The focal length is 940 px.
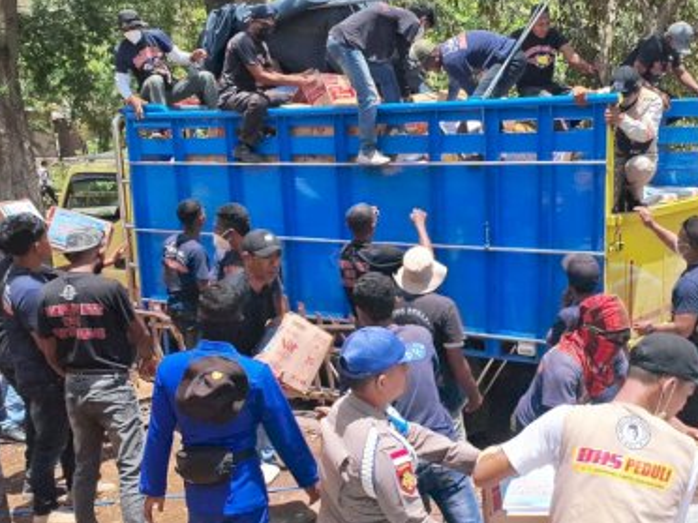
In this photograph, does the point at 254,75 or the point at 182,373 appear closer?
the point at 182,373

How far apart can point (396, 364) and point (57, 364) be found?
8.46ft

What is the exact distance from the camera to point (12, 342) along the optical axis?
550 centimetres

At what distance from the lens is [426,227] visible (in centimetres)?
676

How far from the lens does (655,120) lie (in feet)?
20.7

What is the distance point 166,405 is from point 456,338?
158 centimetres

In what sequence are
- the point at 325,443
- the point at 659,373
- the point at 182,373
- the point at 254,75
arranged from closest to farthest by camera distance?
the point at 659,373
the point at 325,443
the point at 182,373
the point at 254,75

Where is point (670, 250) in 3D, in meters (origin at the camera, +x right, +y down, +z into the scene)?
(2.28, -0.08, 6.44)

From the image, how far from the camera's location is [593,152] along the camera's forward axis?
5.85 m

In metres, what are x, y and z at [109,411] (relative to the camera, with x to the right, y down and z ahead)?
(-1.23, 0.78, 5.00)

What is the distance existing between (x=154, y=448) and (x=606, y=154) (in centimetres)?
331

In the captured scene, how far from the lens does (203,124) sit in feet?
27.3

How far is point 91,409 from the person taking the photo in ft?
16.4

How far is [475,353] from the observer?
660 centimetres

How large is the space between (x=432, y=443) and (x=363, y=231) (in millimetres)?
2871

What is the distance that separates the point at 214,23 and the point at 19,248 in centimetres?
417

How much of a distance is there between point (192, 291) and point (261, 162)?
1.33 metres

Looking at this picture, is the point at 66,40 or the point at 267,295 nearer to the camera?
the point at 267,295

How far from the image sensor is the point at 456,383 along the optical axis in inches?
203

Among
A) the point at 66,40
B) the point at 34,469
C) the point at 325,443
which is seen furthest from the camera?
the point at 66,40

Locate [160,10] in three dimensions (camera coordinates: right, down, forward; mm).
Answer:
(-2961, -3996, 15693)

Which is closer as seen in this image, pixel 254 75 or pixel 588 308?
pixel 588 308

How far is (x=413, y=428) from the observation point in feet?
11.1
